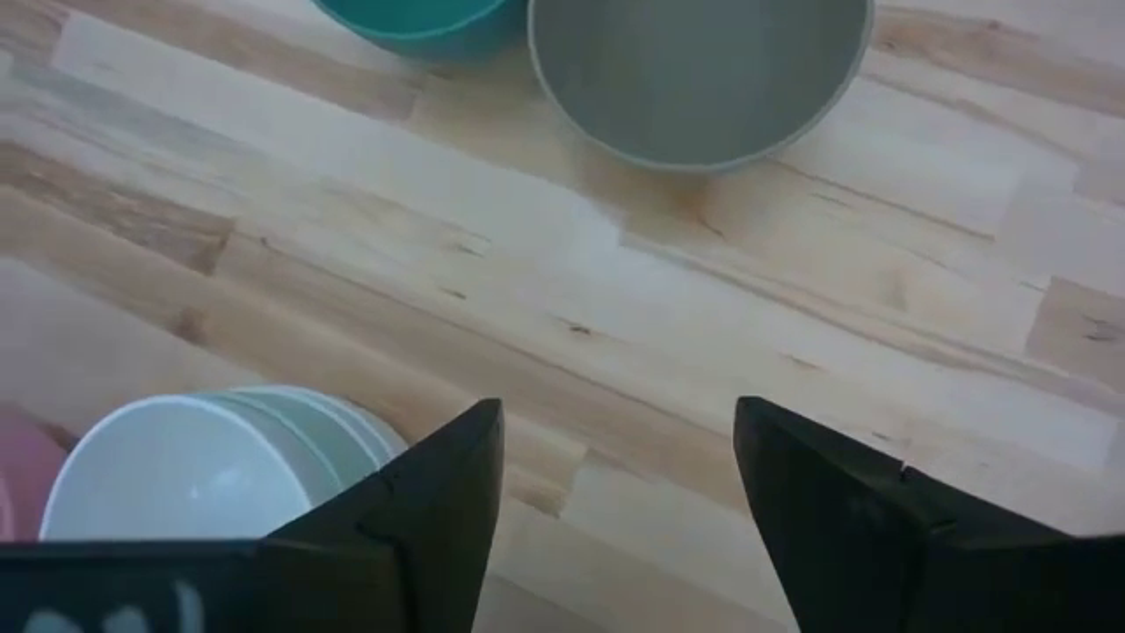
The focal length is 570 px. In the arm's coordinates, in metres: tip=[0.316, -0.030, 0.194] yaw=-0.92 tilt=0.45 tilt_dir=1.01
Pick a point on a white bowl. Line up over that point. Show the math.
White bowl: at (185, 468)
Spot straight below the gripper: (645, 375)
Offset right in the image ≈ -0.206 m
Offset up in the image ≈ -0.041 m
Image right, in the arm's axes = (cos(yaw), sin(yaw)) = (cos(-0.92), sin(-0.92)) = (0.606, -0.796)
Image up, in the arm's axes = (-sin(yaw), cos(yaw)) = (0.796, 0.606)
Move = offset right * image right + offset up * image up = -0.206 * (0.606, -0.796) + (-0.041) * (0.796, 0.606) = (-0.157, 0.139) m
Target = tip + move = (0.316, -0.030) + (-0.157, 0.139) = (0.159, 0.109) m
Length of the move = sqrt((-0.157)^2 + 0.139^2) = 0.210 m
Lined up before moving (within 0.02 m)? 0.210 >= 0.02, so no
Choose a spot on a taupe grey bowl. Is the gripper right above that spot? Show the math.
Taupe grey bowl: at (693, 81)
Spot straight below the gripper: (645, 375)
Offset right in the image ≈ 0.026 m
Offset up in the image ≈ 0.155 m
Image right, in the arm's axes = (cos(yaw), sin(yaw)) = (cos(-0.92), sin(-0.92)) = (0.606, -0.796)
Image up, in the arm's axes = (-sin(yaw), cos(yaw)) = (0.796, 0.606)
Move = offset right * image right + offset up * image up = 0.026 * (0.606, -0.796) + 0.155 * (0.796, 0.606) = (0.139, 0.073) m
Target = tip + move = (0.316, -0.030) + (0.139, 0.073) = (0.455, 0.043) m
Length of the move = sqrt(0.139^2 + 0.073^2) = 0.157 m
Lined up (within 0.02 m)? 0.157 >= 0.02, so no
